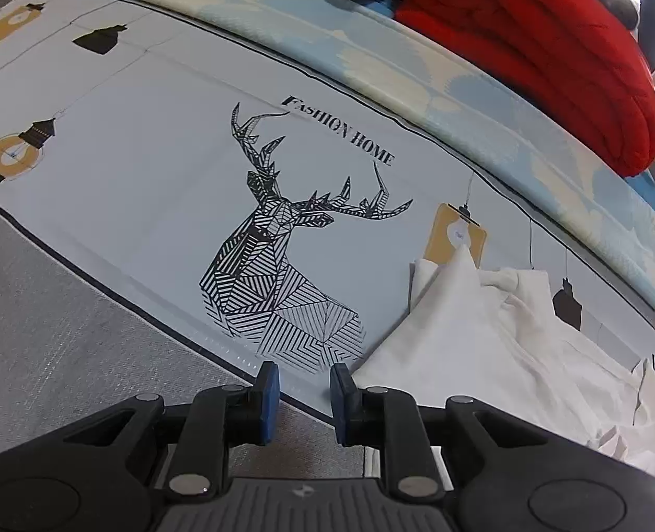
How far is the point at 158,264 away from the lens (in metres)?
0.26

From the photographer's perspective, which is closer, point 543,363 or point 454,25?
point 543,363

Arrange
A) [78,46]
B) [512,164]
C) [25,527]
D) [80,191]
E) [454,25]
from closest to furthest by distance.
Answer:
[25,527] < [80,191] < [78,46] < [512,164] < [454,25]

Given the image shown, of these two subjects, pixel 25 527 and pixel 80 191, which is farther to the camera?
pixel 80 191

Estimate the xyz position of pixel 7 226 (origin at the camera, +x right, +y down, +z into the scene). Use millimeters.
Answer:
(-245, -33, 223)

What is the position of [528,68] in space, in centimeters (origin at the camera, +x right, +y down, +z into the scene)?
(36.2, -35.2, 56.2)

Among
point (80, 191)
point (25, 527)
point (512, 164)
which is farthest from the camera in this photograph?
point (512, 164)

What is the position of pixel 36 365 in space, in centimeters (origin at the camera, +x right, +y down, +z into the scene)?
(-18.7, 6.3, 19.4)

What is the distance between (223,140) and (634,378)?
583 millimetres

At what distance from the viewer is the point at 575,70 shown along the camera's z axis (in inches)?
19.85

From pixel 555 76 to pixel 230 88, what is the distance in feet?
1.82

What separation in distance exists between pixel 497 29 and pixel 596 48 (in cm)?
17.6

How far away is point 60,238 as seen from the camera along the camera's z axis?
0.24 metres

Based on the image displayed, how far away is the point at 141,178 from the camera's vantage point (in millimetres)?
285

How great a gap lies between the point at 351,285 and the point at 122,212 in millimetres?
188

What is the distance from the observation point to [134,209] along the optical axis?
271 mm

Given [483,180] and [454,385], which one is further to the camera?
[483,180]

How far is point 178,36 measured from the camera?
387 mm

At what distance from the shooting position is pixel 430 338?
0.28 m

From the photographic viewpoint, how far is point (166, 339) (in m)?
0.24

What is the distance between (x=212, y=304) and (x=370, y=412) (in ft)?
0.61

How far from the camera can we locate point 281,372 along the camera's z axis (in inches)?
10.11

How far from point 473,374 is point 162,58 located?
1.461 ft
